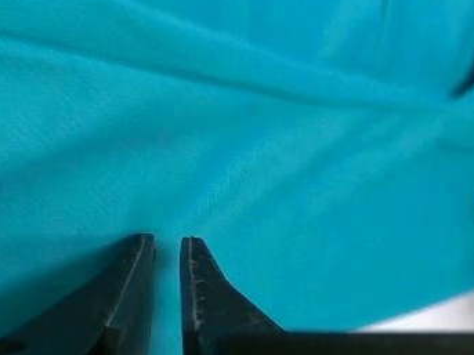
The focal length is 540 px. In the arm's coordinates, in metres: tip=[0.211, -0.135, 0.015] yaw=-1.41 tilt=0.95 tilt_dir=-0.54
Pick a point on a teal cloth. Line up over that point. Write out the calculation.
Teal cloth: at (32, 57)
Where the gripper would land: (140, 238)
Offset right in the image ≈ -0.031 m
Offset up in the image ≈ 0.051 m
Image right, in the arm's axes = (cos(yaw), sin(yaw)) = (cos(-1.41), sin(-1.41)) = (0.160, -0.987)
Image up, in the arm's axes = (-sin(yaw), cos(yaw)) = (0.987, 0.160)
Move = offset right × image right + offset up × image up = -0.031 × (0.160, -0.987) + 0.051 × (0.987, 0.160) = (0.045, 0.039) m
Target = tip + move = (0.211, -0.135) + (0.045, 0.039) = (0.256, -0.096) m
Length of the move = √(0.045² + 0.039²) = 0.060 m
Lined up to begin with (within 0.02 m)? 0.060 ≥ 0.02, so no
